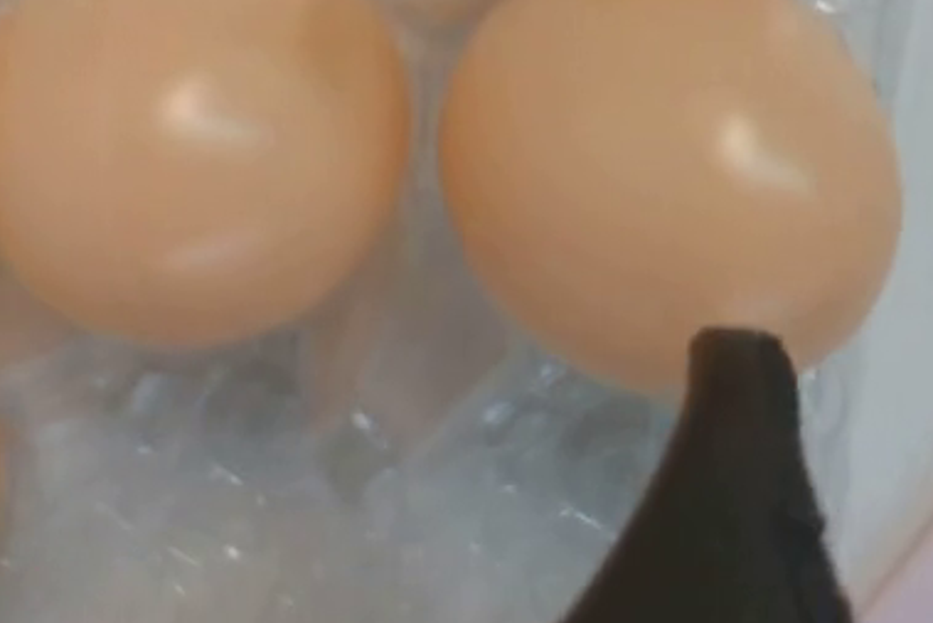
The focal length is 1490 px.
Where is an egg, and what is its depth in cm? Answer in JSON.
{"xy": [670, 168], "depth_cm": 13.8}
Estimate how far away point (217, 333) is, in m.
0.15
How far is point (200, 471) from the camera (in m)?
0.20
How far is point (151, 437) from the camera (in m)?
0.20
